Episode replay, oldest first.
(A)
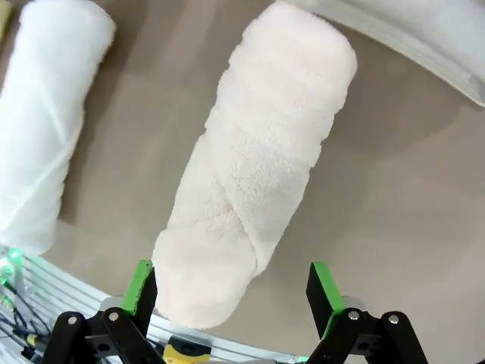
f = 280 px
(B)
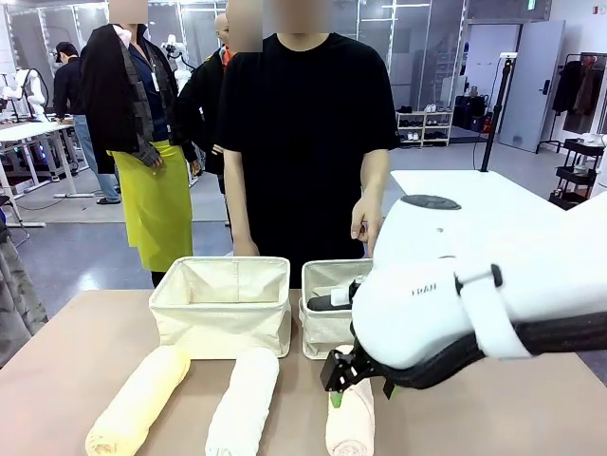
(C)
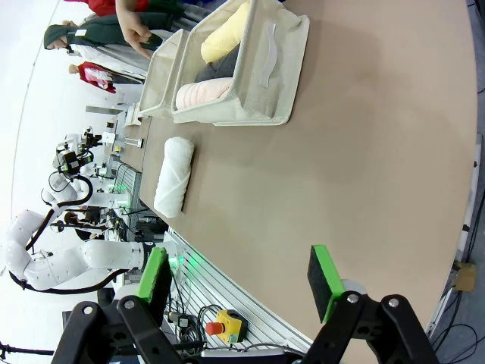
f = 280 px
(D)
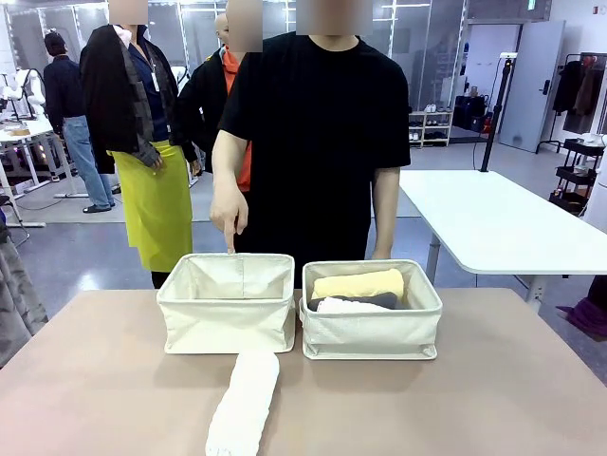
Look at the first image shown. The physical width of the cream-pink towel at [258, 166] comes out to 7.1 cm.
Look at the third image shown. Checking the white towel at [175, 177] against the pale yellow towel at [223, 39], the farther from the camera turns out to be the white towel.
